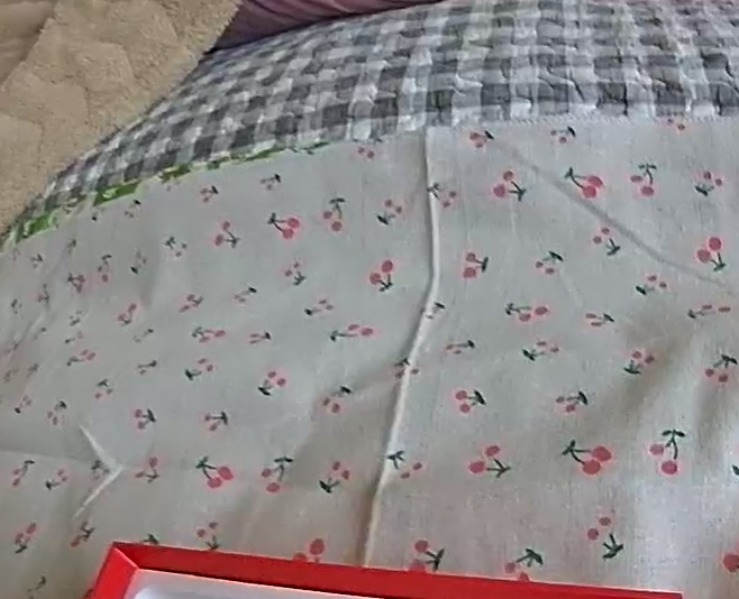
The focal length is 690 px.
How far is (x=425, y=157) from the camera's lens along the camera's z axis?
0.347 m

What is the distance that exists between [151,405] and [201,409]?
0.094 feet

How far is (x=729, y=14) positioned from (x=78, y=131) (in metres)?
0.489

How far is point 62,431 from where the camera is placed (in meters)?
0.328

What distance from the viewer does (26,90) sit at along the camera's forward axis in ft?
1.876

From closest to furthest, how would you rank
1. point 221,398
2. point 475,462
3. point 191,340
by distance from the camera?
point 475,462
point 221,398
point 191,340

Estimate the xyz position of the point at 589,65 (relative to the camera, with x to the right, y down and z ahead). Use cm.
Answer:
(12.3, -14.0, 37.0)

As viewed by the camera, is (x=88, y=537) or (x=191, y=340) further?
(x=191, y=340)

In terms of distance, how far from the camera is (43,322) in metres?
0.426

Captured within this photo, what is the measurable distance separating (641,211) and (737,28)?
188 millimetres

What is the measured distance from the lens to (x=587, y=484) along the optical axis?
22.1 centimetres

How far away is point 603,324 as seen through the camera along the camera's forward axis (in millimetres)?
278

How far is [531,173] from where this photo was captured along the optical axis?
325 mm

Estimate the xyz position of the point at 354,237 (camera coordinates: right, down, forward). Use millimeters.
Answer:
(-8, -32, 358)

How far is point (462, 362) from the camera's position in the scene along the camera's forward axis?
280 millimetres

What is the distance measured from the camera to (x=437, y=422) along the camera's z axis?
264mm

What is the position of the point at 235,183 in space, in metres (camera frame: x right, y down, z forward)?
(-0.075, -0.069, 0.389)

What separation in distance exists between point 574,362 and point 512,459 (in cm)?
5.0

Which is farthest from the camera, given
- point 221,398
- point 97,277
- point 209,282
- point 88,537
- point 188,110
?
point 188,110

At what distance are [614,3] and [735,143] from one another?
208mm

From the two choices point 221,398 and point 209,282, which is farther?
point 209,282

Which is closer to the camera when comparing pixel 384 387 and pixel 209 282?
pixel 384 387

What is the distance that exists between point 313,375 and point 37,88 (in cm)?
45.4
